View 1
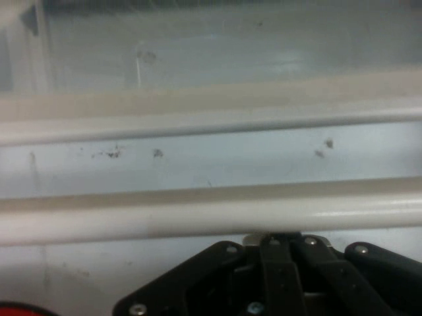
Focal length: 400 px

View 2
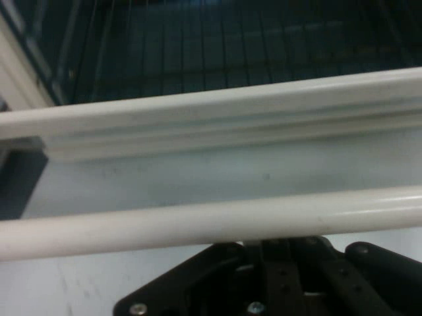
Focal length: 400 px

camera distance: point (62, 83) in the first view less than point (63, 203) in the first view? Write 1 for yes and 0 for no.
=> 0
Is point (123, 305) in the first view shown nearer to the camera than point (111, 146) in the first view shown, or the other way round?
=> Point (123, 305) in the first view shown
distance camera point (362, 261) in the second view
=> 0.129 metres
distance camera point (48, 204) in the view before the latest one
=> 0.174 metres
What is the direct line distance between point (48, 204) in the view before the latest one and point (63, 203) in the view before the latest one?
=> 0.006 metres
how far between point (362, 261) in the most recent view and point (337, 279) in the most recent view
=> 0.027 metres
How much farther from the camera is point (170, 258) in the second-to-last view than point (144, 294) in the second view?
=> 0.182 metres
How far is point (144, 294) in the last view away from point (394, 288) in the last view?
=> 0.076 metres
